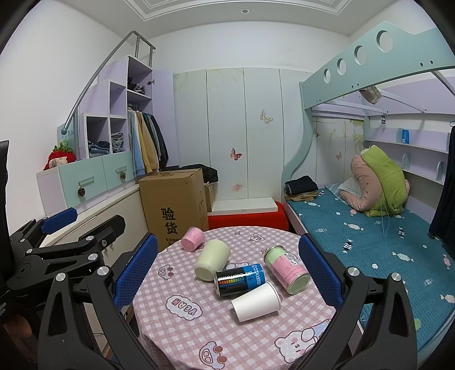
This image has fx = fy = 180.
Assuming the white paper cup at pixel (263, 301) and the pink cup at pixel (195, 236) were identical in real size, which would cover fewer pixels, the pink cup at pixel (195, 236) or the white paper cup at pixel (263, 301)?
Answer:
the pink cup
If a point cloud filter discards everything nearer than a cutoff distance, which of the pink cup at pixel (195, 236) or the white paper cup at pixel (263, 301) could survive while the other is cut?
Answer:
the pink cup
Suppose a haze effect is added that grows stronger toward the top of the picture; which of the pink cup at pixel (195, 236) or the white paper cup at pixel (263, 301) looks hazier?
Answer:
the pink cup
Were the photo printed and hung upside down on a wall, which of the pink cup at pixel (195, 236) or the white paper cup at pixel (263, 301) would be seen nearer the floor?
Answer:
the pink cup
